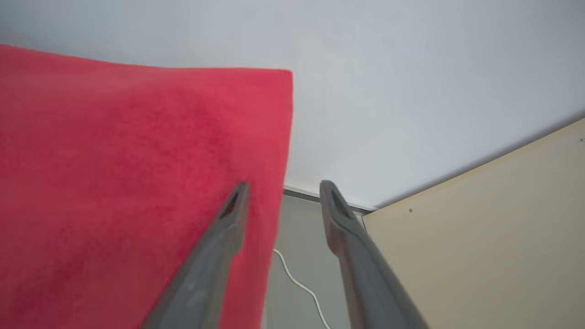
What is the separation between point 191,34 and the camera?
311 millimetres

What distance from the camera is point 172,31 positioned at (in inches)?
12.02

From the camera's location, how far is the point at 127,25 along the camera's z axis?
0.954 ft

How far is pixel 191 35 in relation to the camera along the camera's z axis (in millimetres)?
313

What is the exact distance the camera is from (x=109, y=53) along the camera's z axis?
0.317m

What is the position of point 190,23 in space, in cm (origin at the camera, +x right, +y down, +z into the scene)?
(-13.8, -21.5, 30.0)

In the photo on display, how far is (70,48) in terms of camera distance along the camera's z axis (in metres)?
0.305

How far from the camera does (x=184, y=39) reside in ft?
1.035

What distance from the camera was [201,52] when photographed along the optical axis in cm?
33.2

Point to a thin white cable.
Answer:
(297, 283)

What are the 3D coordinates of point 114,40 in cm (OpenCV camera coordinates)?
(-24.8, -19.7, 30.4)

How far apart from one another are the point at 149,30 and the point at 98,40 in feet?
0.251

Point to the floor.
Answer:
[302, 219]
